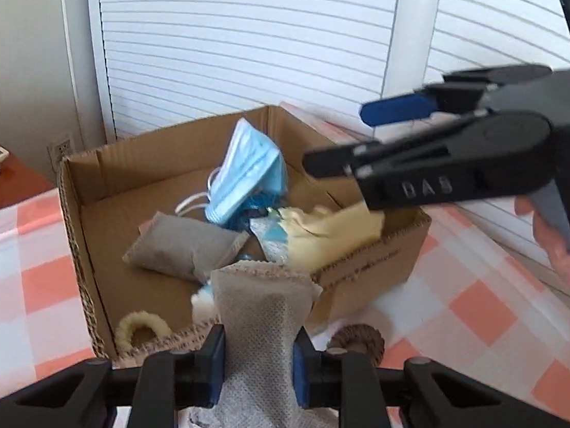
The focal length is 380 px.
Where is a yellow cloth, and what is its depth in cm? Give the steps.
Pixel: (321, 235)
Opposite edges: (287, 241), (381, 233)
Span in pixels = √((381 - 287)² + (241 - 233)²) = 94 px
True span ≈ 7.4 cm
Distance = focal length × true span / span in pixels = 380 × 7.4 / 94 = 29.9 cm
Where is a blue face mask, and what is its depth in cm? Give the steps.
Pixel: (253, 170)
Opposite edges: (214, 224), (273, 141)
Span in pixels = √((273 - 214)² + (224 - 141)²) = 102 px
True span ≈ 8.8 cm
Distance = focal length × true span / span in pixels = 380 × 8.8 / 102 = 32.8 cm
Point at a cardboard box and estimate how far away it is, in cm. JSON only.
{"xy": [114, 186], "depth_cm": 39.1}
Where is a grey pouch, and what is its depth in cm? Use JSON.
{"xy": [179, 247], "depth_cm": 30.3}
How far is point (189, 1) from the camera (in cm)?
60.2
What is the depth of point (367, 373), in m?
0.089
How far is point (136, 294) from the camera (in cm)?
29.3
